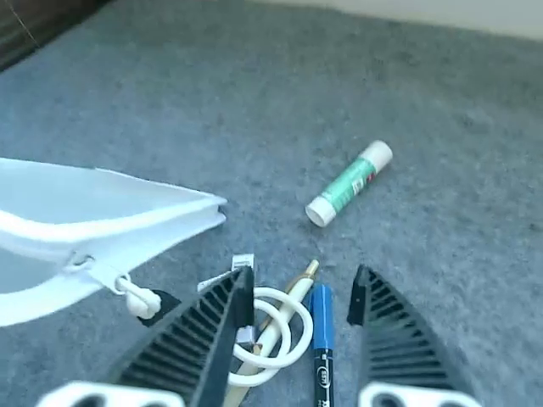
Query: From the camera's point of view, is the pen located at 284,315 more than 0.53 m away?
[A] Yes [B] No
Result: B
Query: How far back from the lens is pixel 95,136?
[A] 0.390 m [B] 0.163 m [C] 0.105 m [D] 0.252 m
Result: A
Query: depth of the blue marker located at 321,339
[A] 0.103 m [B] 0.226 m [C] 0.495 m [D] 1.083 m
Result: B
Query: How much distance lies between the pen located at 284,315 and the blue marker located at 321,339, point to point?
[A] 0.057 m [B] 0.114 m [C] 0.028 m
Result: C
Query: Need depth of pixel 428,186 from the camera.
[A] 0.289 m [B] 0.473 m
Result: A
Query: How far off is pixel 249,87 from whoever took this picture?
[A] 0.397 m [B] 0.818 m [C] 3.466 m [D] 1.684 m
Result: A
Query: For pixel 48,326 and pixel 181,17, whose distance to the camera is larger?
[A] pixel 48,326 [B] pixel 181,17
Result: B
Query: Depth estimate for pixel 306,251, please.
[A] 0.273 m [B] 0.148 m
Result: A
